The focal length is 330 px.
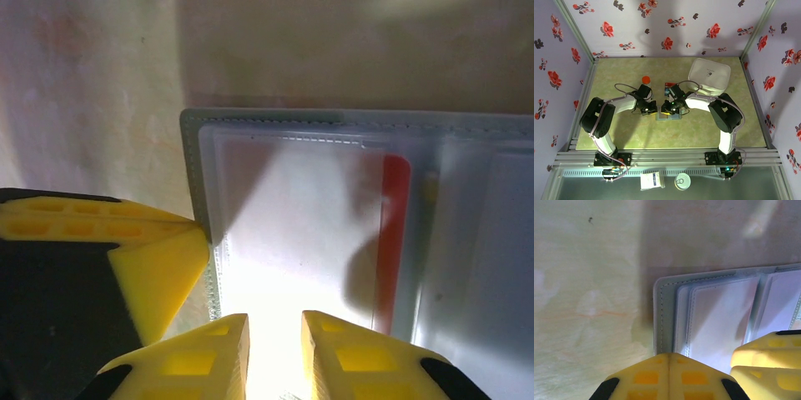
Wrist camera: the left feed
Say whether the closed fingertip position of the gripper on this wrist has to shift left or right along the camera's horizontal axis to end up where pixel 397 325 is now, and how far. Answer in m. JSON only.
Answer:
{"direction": "right", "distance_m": 0.032}

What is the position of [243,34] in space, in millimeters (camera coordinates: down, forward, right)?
(-47, 92, -7)

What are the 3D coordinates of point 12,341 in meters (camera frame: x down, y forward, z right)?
(0.035, 0.079, -0.063)

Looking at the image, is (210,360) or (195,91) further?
(195,91)

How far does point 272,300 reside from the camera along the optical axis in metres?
0.11

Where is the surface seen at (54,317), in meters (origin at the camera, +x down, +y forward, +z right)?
(0.030, 0.082, -0.055)

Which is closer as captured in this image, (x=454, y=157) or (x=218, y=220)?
(x=454, y=157)

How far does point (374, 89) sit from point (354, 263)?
4.5 centimetres

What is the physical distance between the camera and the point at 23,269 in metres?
0.08

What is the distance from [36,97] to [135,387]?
206 mm

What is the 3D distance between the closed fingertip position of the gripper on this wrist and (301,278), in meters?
0.02

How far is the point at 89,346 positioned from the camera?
3.46 inches

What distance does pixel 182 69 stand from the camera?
11.2 centimetres

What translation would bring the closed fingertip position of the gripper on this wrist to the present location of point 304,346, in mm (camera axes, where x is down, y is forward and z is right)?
(3, -5, 8)

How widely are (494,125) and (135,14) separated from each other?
0.12 meters

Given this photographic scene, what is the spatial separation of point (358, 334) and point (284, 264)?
0.115 ft

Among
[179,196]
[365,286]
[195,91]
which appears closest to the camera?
[365,286]

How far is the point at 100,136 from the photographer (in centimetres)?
16.4

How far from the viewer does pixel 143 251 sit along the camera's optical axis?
0.09 meters

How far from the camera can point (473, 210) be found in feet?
0.22

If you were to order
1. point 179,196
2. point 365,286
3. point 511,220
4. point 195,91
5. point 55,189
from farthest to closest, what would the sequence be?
point 55,189
point 179,196
point 195,91
point 365,286
point 511,220

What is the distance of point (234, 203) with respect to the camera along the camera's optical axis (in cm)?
10.8

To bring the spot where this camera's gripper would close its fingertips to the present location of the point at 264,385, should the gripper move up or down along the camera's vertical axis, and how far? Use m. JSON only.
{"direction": "down", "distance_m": 0.046}

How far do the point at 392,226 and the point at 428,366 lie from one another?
3.0 centimetres

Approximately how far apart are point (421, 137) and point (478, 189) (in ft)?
0.05

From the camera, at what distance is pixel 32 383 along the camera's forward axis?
84 millimetres

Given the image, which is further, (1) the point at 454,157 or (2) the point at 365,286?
(2) the point at 365,286
